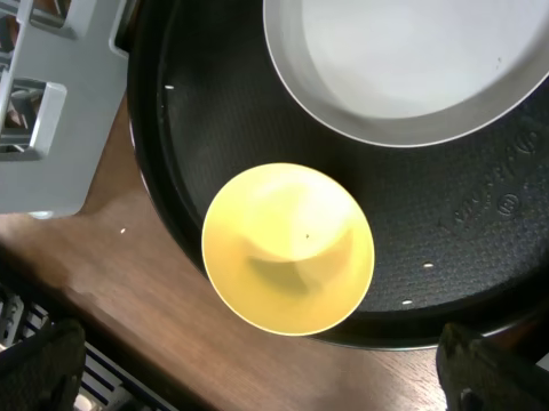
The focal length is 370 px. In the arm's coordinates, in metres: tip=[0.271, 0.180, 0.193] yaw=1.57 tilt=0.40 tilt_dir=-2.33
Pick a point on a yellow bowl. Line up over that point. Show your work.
Yellow bowl: pixel (286, 238)
Spot straight below the gripper: (335, 213)
Offset right in the picture ≈ -0.039 m
Offset up in the picture ≈ -0.023 m
Picture right, in the arm's axes = (cos(yaw), sin(yaw)) = (cos(1.57), sin(1.57)) = (0.001, 1.000)
Picture up, in the arm's axes = (-sin(yaw), cos(yaw)) = (-1.000, 0.001)
Move = offset right × picture right + offset up × picture up = -0.039 × (0.001, 1.000) + (-0.023) × (-1.000, 0.001) = (0.023, -0.039) m
New position = tip + move = (0.271, 0.180) + (0.023, -0.039) = (0.294, 0.141) m
Distance to move = √(0.023² + (-0.039)²) = 0.045 m
Lined up before moving (within 0.02 m)? 0.045 ≥ 0.02, so no
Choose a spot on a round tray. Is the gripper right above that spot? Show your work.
Round tray: pixel (486, 207)
Spot straight below the gripper: (335, 213)
Offset right in the picture ≈ 0.100 m
Offset up in the picture ≈ 0.009 m
Picture right, in the arm's axes = (cos(yaw), sin(yaw)) = (cos(1.57), sin(1.57)) = (0.001, 1.000)
Picture up, in the arm's axes = (-sin(yaw), cos(yaw)) = (-1.000, 0.001)
Move = offset right × picture right + offset up × picture up = 0.100 × (0.001, 1.000) + 0.009 × (-1.000, 0.001) = (-0.009, 0.100) m
New position = tip + move = (0.271, 0.180) + (-0.009, 0.100) = (0.262, 0.280) m
Distance to move = √((-0.009)² + 0.100²) = 0.100 m
Lined up (within 0.02 m)? 0.100 ≥ 0.02, so no
